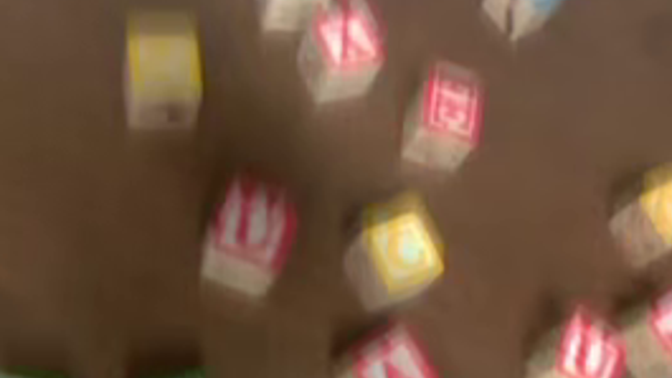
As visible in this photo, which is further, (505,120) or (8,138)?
(505,120)

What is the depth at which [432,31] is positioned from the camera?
0.456 metres

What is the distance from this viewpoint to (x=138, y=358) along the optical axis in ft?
1.095

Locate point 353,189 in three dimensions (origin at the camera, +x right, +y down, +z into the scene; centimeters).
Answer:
(0.9, 0.0, 39.8)

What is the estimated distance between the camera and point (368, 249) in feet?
1.164

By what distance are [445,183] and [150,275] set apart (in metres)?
0.153

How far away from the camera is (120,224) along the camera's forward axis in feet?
1.169

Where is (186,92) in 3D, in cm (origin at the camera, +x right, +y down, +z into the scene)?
(-6.5, -4.2, 36.2)

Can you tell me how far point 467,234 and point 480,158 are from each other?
45 millimetres

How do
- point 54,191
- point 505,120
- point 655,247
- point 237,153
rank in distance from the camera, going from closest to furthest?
point 54,191, point 237,153, point 655,247, point 505,120

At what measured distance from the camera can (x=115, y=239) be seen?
13.88 inches

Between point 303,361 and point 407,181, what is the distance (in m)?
0.107

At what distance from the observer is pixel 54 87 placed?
0.375 meters

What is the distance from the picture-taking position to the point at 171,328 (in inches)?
13.51

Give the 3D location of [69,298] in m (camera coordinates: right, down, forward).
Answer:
(-0.108, 0.045, 0.337)

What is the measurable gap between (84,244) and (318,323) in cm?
10.5

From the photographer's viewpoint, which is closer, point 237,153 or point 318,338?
point 318,338

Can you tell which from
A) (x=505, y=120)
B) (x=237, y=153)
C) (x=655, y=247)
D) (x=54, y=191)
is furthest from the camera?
(x=505, y=120)

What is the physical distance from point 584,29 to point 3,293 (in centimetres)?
35.3

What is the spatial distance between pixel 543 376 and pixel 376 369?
0.276ft

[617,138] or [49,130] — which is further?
[617,138]

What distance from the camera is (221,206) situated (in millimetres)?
373

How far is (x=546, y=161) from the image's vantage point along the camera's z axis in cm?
44.1
